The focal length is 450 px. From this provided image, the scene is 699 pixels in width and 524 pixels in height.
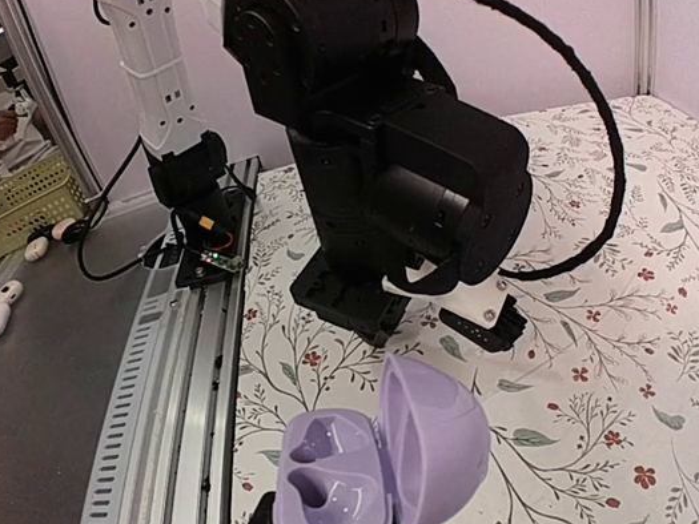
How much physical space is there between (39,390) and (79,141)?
443mm

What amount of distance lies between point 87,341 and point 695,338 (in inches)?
23.64

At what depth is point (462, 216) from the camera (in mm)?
171

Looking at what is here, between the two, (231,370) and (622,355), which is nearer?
(622,355)

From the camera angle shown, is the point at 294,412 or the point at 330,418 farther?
the point at 294,412

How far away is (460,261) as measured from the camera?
0.178 meters

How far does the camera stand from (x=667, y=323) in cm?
31.0

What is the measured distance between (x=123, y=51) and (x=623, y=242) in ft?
1.654

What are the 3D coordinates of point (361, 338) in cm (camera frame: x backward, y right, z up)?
(-37.7, 1.0, -6.4)

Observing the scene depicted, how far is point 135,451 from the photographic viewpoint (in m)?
0.325

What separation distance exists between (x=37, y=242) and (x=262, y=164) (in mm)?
420

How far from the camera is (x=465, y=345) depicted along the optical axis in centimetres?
34.8

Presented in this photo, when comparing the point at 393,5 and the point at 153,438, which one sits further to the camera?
the point at 153,438

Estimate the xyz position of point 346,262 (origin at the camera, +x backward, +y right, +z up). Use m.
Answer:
(-0.274, -0.002, 0.000)

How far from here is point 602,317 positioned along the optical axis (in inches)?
13.16

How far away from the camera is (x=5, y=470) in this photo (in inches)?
12.72

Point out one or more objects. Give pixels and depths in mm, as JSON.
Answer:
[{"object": "lavender charging case", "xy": [360, 487], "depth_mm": 74}]

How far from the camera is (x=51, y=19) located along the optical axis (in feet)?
1.726
